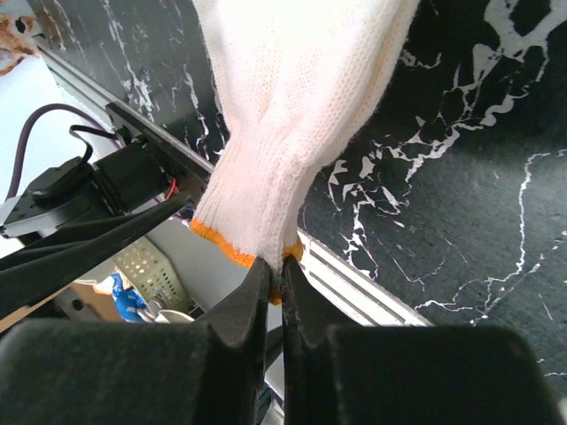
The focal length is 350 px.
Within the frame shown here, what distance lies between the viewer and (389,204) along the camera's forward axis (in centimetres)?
18.6

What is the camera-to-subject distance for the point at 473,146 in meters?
0.135

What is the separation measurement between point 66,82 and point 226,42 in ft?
1.544

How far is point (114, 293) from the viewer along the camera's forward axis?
0.719 meters

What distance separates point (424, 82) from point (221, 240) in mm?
112

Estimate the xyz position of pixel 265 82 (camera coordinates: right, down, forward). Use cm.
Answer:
(-0.8, -6.0, 15.5)

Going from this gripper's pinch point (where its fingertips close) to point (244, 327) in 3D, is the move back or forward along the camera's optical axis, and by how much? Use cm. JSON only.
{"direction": "back", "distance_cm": 7.7}

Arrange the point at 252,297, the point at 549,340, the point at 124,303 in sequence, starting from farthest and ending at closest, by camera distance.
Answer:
the point at 124,303 → the point at 549,340 → the point at 252,297

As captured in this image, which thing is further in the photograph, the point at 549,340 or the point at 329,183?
the point at 329,183

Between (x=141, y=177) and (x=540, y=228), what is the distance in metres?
0.339

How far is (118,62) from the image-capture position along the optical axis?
337 millimetres

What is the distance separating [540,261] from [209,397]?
15.6 cm

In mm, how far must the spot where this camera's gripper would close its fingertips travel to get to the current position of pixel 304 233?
120

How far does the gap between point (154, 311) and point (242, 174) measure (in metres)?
0.657

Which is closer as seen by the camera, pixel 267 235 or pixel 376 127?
pixel 267 235

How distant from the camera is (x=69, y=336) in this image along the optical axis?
0.106 ft

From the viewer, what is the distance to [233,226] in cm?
16.0

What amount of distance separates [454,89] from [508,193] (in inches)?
1.81

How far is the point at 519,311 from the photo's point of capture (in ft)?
0.536

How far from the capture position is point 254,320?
0.078 metres

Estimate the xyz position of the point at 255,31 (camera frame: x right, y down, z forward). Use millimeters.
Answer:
(-13, -85, 158)

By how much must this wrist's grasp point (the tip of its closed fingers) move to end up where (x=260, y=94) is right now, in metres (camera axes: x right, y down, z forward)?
(-0.008, -0.075, 0.009)

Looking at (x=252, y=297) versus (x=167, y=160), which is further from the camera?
(x=167, y=160)

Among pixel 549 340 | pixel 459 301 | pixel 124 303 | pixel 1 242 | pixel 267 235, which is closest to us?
pixel 267 235

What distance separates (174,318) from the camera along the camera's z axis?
68.7 cm

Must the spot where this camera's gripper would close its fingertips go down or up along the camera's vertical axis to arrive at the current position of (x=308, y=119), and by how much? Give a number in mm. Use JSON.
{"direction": "up", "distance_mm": 55}

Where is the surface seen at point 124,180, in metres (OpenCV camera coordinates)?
(-0.161, -0.036, 0.348)
